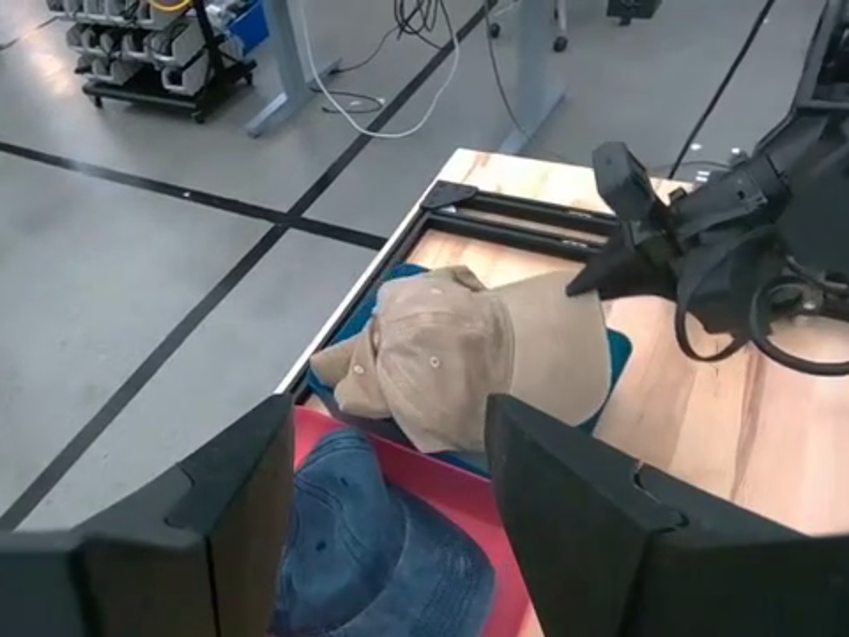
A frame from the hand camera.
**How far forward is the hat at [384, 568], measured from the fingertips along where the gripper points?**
247 mm

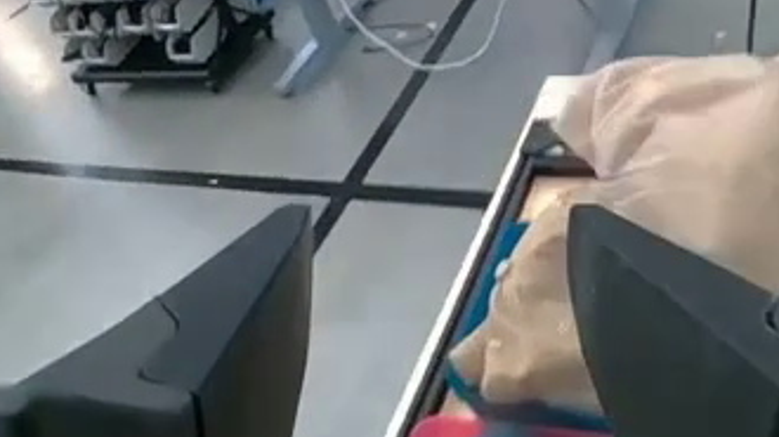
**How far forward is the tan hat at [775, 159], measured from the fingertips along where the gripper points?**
225 mm

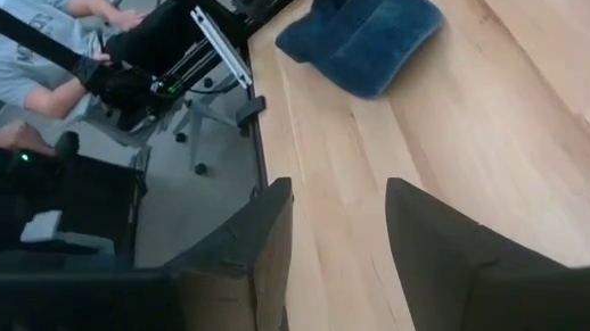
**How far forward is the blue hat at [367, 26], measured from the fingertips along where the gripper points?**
355 mm

